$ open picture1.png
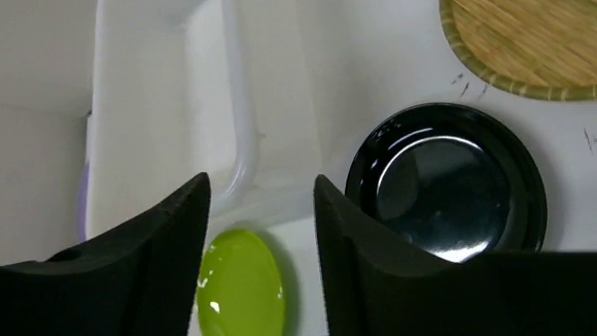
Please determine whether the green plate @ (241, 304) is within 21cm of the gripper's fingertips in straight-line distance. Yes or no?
No.
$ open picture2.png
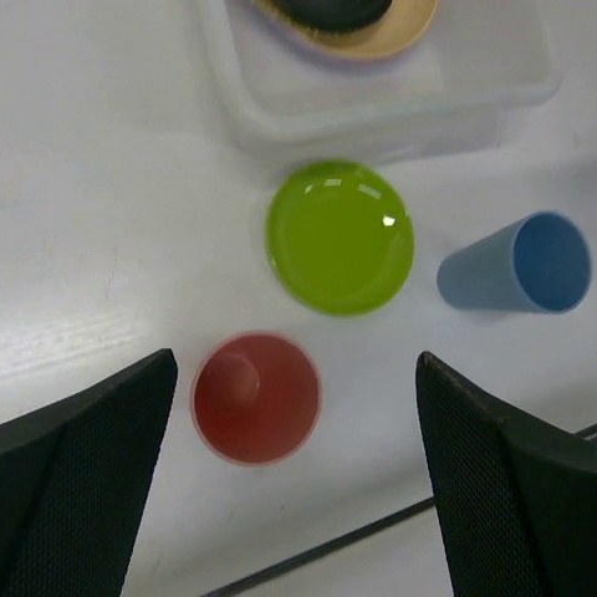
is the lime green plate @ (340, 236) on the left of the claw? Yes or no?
No.
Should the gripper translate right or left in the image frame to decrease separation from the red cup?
Left.
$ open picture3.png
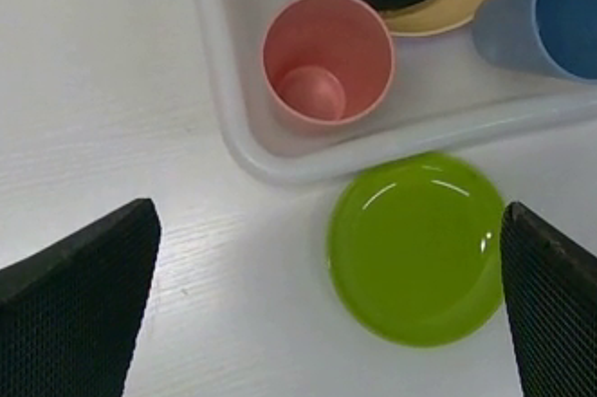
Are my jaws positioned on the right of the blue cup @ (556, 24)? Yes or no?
No.
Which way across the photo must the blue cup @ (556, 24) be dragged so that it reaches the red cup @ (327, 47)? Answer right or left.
Left.
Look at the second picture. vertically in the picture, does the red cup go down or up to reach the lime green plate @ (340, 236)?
Up.
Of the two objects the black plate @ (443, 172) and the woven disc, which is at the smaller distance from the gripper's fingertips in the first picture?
The black plate.
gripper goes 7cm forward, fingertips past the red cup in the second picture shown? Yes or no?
No.
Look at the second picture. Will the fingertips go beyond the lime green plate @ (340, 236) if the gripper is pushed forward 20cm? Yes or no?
No.
